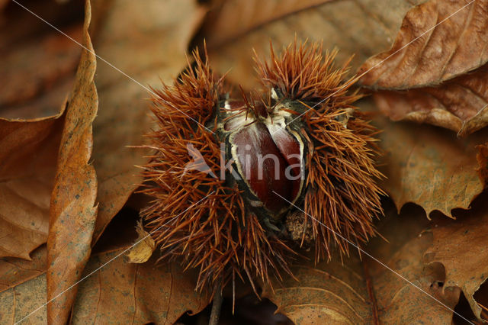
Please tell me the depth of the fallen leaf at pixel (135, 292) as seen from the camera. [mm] ~213 millimeters
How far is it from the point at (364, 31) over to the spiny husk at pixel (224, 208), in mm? ~83 millimeters
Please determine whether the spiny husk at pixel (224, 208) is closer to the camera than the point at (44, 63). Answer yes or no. Yes
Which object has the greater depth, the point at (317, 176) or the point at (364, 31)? The point at (364, 31)
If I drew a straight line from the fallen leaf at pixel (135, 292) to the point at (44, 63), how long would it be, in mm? ~93 millimeters
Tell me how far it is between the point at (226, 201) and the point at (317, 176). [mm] ~27 millimeters
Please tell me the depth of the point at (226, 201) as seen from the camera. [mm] ~198 millimeters
